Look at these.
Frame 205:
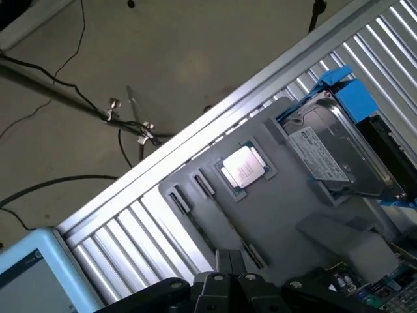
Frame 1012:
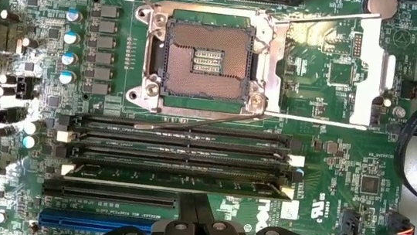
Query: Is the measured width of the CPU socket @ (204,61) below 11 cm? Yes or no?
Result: Yes.
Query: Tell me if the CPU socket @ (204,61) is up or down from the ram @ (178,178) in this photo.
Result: Up.
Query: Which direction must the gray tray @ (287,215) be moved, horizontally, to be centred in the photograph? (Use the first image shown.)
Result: Left.
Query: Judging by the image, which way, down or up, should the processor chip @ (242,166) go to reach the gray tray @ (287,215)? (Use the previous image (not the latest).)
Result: Down.
